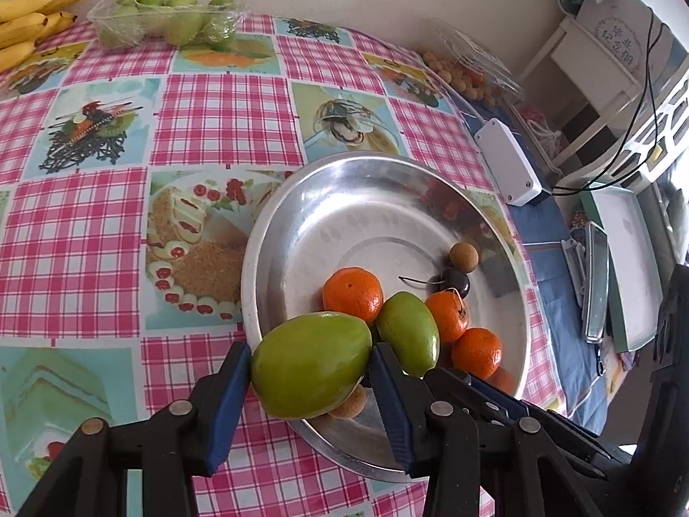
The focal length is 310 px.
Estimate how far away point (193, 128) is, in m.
0.220
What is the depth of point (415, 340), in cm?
17.0
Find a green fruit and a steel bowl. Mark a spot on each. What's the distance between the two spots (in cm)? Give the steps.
Green fruit: at (311, 361), depth ≈ 9.9 cm
Steel bowl: at (383, 214), depth ≈ 23.8 cm
Difference across the image ≈ 9.4 cm
Depth difference = 23.8 - 9.9 = 13.9 cm
Total distance = √(difference across the image² + depth difference²) = √(9.4² + 13.9²) = 16.8 cm
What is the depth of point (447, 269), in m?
0.222
